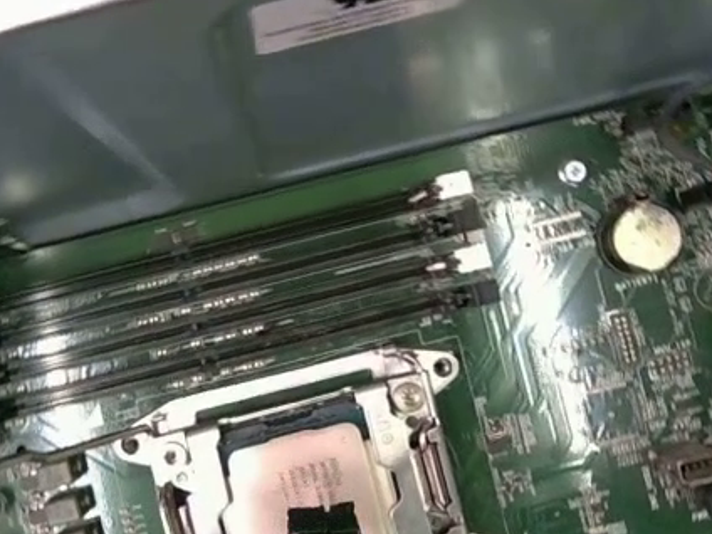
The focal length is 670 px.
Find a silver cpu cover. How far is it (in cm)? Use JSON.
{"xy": [239, 454], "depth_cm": 18.7}
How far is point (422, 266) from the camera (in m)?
0.19
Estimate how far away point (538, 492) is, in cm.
19.4
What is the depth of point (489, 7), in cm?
9.9
